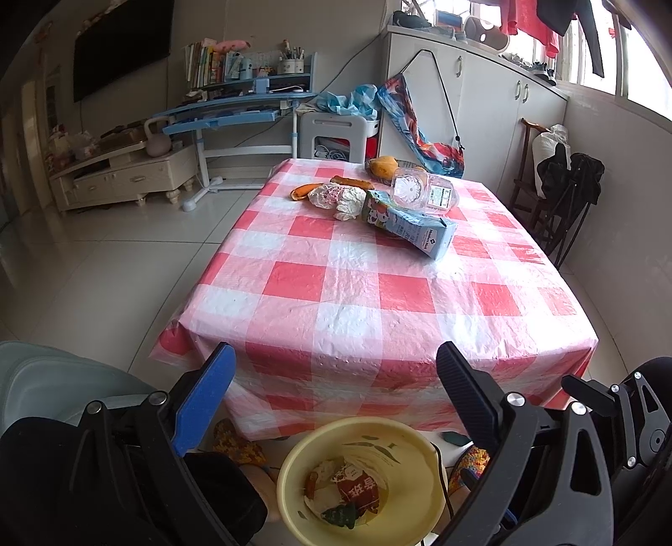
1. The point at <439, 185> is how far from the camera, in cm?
32.4 cm.
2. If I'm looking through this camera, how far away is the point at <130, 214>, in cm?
124.4 cm.
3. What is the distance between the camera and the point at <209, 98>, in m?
1.141 m.
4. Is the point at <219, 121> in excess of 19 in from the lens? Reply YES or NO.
YES.
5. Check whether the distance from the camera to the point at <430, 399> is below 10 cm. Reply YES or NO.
NO.
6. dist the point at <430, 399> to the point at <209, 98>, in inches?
66.8 in.
